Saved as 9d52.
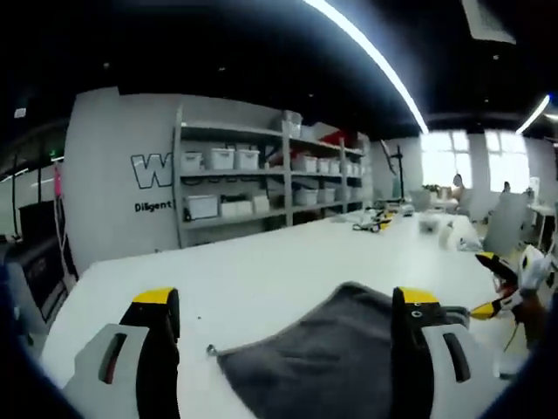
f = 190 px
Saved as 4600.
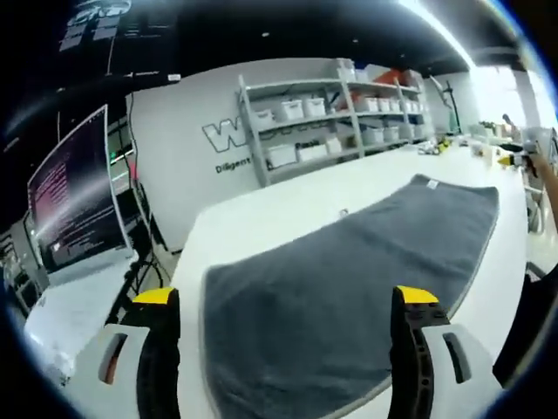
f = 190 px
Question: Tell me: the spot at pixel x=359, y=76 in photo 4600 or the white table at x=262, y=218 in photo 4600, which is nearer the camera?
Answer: the white table at x=262, y=218 in photo 4600

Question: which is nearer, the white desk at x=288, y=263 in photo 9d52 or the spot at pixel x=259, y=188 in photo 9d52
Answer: the white desk at x=288, y=263 in photo 9d52

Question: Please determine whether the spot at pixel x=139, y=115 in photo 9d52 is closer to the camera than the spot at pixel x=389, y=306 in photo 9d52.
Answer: no

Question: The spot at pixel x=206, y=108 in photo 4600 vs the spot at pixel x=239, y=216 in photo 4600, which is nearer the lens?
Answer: the spot at pixel x=239, y=216 in photo 4600

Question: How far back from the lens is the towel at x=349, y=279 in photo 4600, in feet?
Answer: 0.8 feet

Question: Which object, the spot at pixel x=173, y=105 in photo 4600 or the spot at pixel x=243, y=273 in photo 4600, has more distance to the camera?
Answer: the spot at pixel x=173, y=105 in photo 4600

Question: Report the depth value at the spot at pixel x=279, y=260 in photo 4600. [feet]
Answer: 1.1 feet

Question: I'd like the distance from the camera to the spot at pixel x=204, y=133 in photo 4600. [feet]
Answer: 7.7 feet

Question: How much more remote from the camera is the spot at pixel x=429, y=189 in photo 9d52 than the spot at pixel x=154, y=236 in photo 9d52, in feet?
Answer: 1.9 feet

